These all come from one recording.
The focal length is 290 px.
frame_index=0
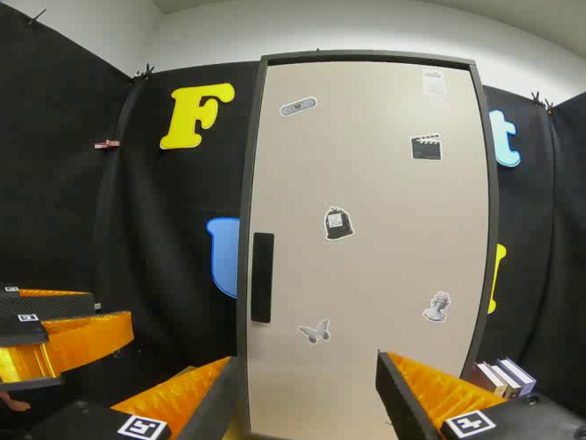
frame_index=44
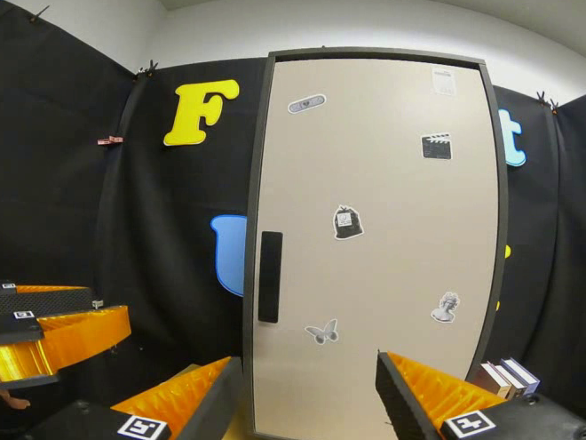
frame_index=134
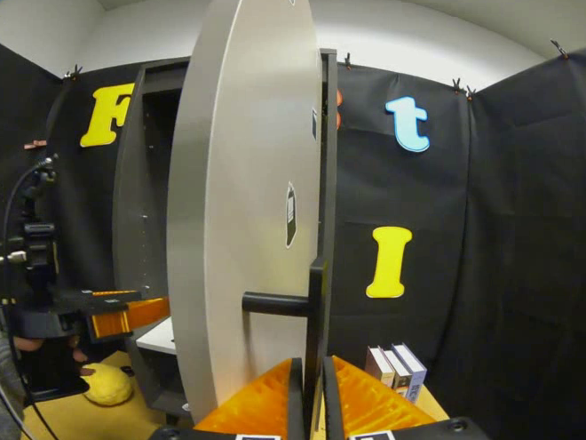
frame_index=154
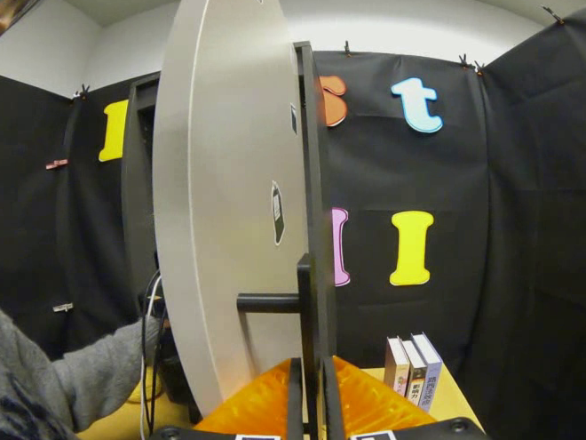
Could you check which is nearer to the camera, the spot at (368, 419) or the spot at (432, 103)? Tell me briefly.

Looks like the spot at (368, 419).

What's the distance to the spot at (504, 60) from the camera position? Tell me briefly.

About 681 millimetres.

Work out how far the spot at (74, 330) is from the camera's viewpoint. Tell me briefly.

It's 929 millimetres away.

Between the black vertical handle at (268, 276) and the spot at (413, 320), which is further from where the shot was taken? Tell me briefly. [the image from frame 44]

The black vertical handle at (268, 276) is deeper.

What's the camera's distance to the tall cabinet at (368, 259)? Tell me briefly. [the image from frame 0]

Depth: 357 millimetres.

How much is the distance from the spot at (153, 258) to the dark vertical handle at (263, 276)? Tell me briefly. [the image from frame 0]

roughly 693 millimetres

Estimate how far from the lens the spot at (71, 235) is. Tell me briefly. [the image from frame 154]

Estimated at 954 millimetres.

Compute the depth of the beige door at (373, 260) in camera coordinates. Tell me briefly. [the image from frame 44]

About 353 millimetres.

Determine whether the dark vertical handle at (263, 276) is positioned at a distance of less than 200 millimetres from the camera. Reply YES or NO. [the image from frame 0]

NO

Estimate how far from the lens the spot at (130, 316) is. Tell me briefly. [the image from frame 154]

I'd estimate 963 millimetres.

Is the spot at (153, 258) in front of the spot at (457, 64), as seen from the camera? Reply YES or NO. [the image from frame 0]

NO

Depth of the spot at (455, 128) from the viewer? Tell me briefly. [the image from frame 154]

Depth: 859 millimetres.

